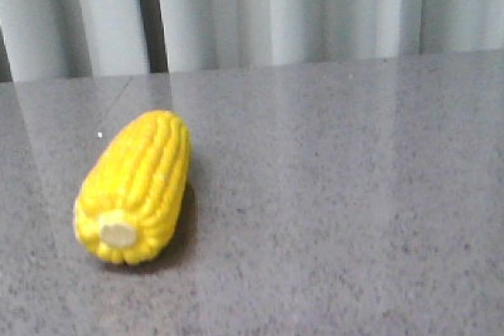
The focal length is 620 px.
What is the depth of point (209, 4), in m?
0.655
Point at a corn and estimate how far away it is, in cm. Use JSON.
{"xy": [126, 208], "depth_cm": 29.2}
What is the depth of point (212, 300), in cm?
28.2
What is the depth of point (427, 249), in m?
0.307
